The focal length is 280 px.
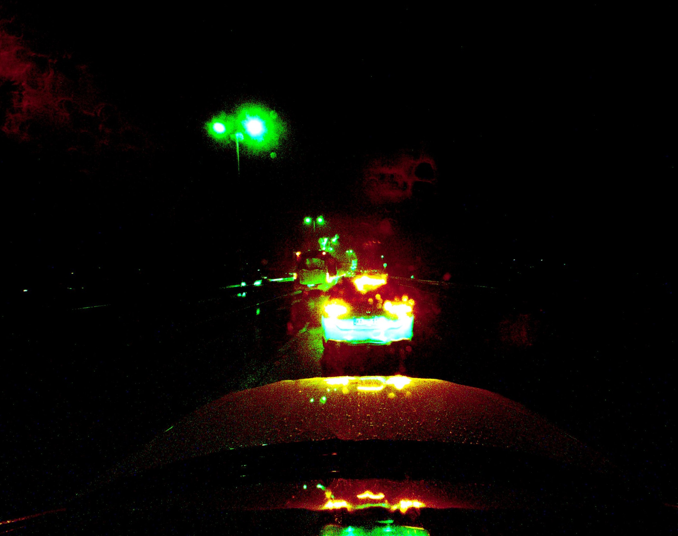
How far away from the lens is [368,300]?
477cm

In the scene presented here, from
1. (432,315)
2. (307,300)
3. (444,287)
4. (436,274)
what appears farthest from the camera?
(436,274)

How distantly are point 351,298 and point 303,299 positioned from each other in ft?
47.6

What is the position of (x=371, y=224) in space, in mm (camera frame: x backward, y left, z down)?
(-4729, -556, -734)

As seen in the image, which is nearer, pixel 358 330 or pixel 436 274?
pixel 358 330

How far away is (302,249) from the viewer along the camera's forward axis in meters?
19.0

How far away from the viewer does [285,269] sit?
229 ft

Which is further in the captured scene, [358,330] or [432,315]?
[432,315]

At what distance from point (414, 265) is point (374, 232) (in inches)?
1738

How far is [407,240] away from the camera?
160 ft

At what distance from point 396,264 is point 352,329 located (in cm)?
7233

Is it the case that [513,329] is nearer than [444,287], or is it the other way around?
[513,329]

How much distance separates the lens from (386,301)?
15.7ft

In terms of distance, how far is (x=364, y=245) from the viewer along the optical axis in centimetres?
491

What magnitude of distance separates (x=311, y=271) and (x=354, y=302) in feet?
47.0

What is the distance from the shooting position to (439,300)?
551 inches

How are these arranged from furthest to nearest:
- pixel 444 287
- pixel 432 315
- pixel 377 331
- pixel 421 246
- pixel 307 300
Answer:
1. pixel 421 246
2. pixel 444 287
3. pixel 307 300
4. pixel 432 315
5. pixel 377 331

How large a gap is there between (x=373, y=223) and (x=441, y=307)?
27.4 ft

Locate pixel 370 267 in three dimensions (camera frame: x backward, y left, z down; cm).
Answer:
(-486, -55, 0)

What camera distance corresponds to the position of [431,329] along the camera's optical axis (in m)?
7.11

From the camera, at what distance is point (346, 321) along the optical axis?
479 cm

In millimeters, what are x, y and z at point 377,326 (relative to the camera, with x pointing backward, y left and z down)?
(-4698, -652, 983)

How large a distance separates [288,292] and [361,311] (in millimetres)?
18065
